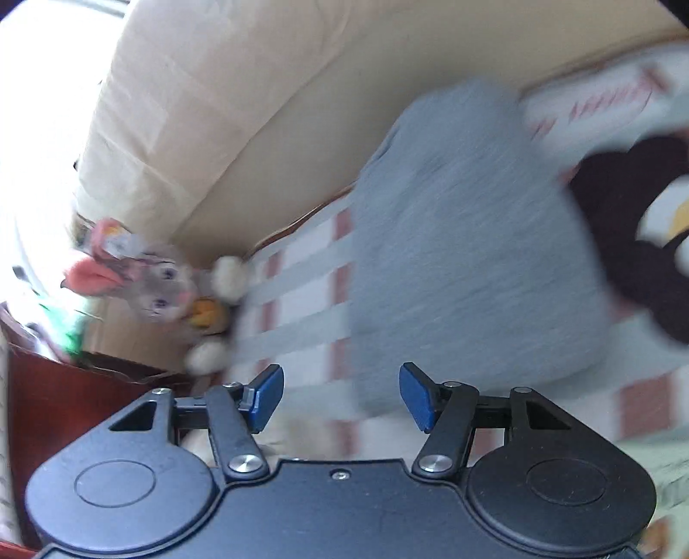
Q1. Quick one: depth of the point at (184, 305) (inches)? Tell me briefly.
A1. In this image, the depth of the point at (184, 305) is roughly 28.7 in.

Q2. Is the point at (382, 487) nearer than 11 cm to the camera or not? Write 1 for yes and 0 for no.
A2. 1

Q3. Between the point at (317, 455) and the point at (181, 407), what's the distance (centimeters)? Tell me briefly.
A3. As the crow flies, the point at (317, 455) to the point at (181, 407) is 43.6 cm.

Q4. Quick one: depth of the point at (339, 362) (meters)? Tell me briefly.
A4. The estimated depth of the point at (339, 362) from the camera is 0.508 m.

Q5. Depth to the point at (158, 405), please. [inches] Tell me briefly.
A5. The estimated depth of the point at (158, 405) from the camera is 3.1 in.

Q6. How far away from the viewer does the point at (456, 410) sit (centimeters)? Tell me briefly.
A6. From where the picture was taken, the point at (456, 410) is about 8.2 cm away.

